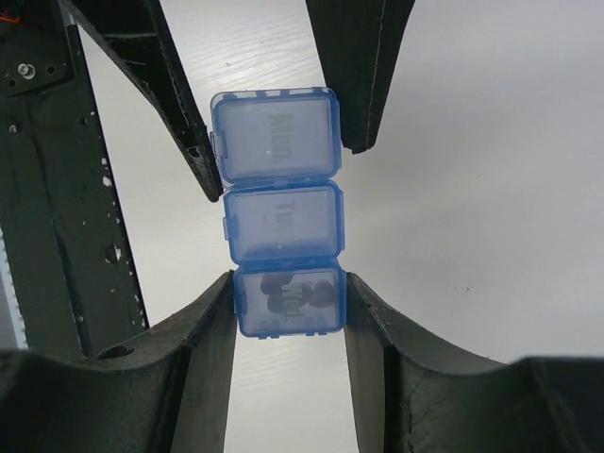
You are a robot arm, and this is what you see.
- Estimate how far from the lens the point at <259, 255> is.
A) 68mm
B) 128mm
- B
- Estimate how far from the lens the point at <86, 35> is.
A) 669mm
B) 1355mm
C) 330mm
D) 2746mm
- C
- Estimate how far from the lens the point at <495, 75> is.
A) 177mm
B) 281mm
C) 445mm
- B
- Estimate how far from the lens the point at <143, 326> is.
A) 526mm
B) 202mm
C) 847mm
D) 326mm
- D
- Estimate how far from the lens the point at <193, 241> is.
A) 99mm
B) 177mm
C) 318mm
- C
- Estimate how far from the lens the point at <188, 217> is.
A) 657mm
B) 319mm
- B
